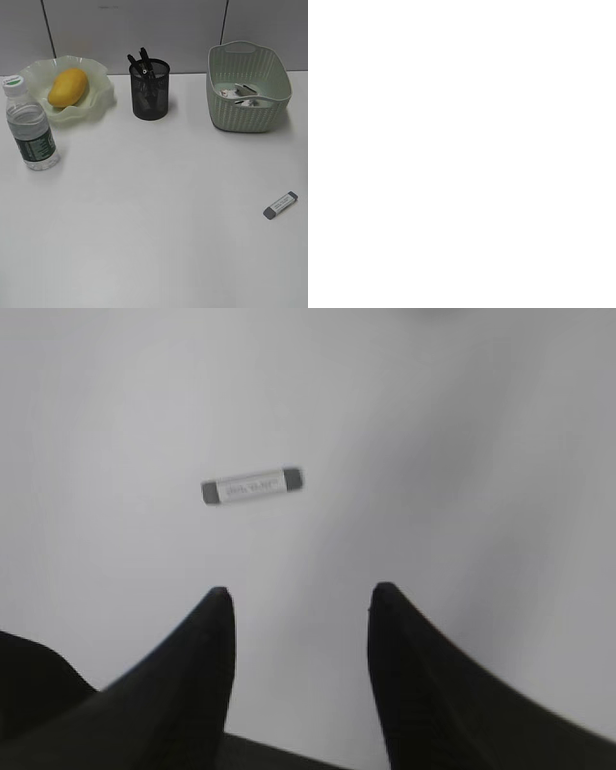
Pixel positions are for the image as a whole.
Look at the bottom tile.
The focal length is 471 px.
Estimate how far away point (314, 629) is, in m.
0.340
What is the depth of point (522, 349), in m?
0.306
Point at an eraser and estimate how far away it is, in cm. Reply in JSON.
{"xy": [253, 487], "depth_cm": 30.4}
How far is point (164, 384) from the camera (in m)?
0.296
